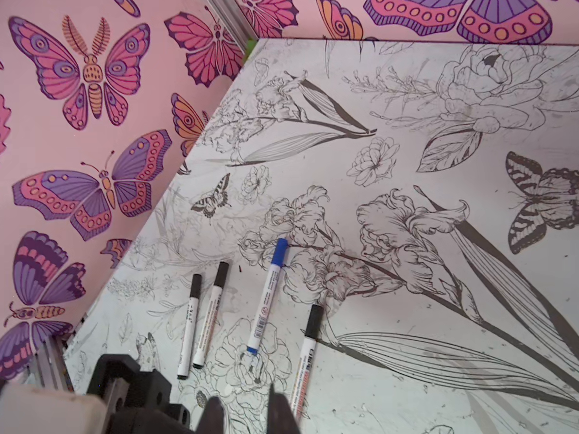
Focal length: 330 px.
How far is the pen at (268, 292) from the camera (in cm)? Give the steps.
Real size ≈ 13.7 cm
Opposite edges: (251, 352), (284, 239)
Apparent size = √((284 − 251)² + (352 − 239)²) = 118 px
Depth = focal length × real size / apparent size = 330 × 13.7 / 118 = 38.3 cm
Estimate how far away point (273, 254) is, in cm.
42.3
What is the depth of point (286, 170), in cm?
48.0
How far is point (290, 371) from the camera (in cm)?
36.4
